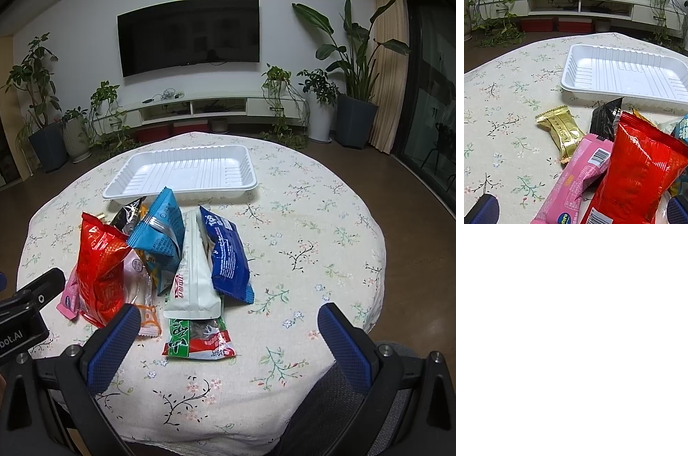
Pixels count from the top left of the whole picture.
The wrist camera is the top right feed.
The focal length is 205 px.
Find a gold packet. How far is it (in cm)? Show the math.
Pixel: (561, 133)
Opposite edges: (552, 139), (576, 124)
Span in the image = √((576 - 552)² + (139 - 124)²) = 28 px
True span ≈ 3.7 cm
Distance = focal length × true span / span in the image = 205 × 3.7 / 28 = 27.1 cm
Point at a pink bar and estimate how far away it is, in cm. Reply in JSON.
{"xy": [576, 188], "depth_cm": 19.1}
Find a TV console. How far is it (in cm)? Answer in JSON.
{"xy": [579, 6], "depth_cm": 160.2}
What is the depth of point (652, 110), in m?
0.336
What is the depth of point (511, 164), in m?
0.243
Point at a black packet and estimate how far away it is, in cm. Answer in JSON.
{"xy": [606, 122], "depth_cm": 25.7}
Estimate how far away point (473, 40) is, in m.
1.779
